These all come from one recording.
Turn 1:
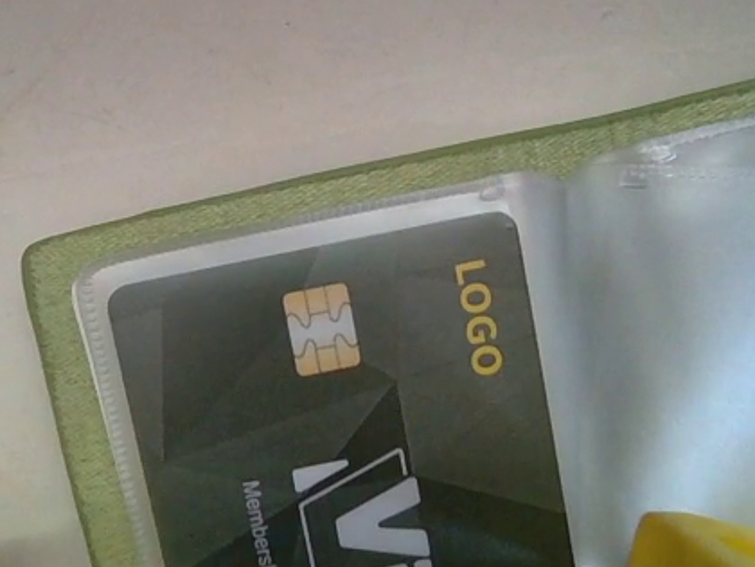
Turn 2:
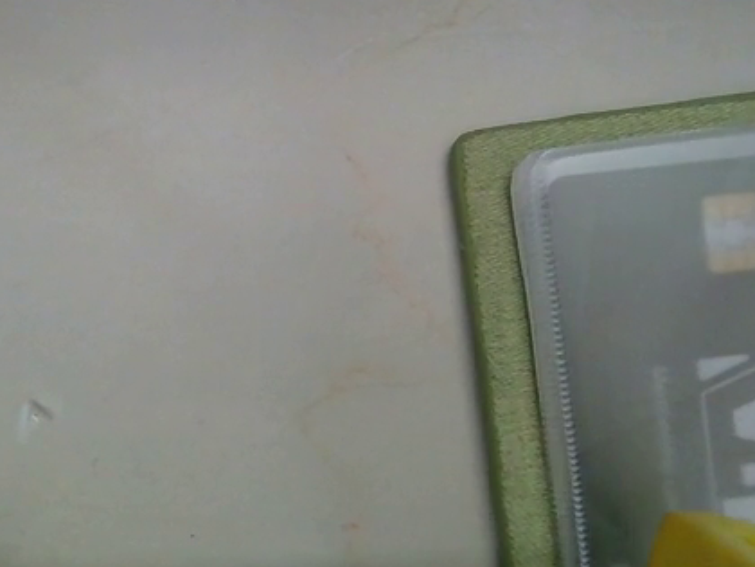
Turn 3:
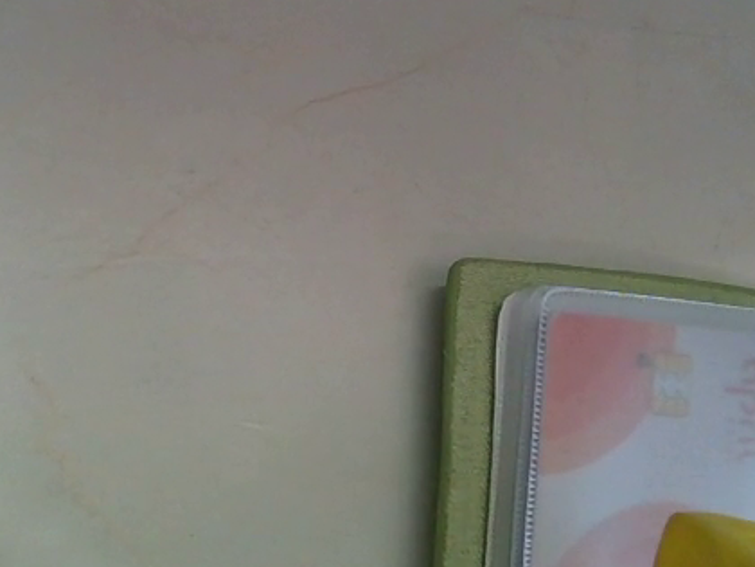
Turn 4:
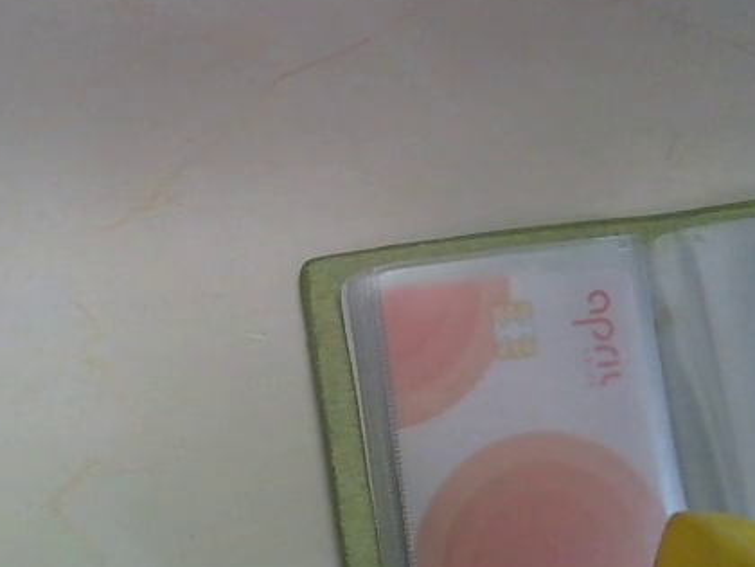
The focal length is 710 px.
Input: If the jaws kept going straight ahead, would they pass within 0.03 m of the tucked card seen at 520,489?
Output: No
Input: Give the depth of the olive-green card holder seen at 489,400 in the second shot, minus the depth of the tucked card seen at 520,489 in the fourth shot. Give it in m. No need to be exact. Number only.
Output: -0.03
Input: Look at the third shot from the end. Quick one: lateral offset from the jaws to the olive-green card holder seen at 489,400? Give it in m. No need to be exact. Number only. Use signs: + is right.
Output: 0.03
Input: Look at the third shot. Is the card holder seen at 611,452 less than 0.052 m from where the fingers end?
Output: No
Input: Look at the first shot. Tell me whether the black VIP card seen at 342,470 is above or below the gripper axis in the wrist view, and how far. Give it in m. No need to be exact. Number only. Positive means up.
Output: 0.01
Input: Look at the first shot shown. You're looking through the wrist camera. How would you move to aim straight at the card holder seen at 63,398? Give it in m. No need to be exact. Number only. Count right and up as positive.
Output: -0.03, 0.01
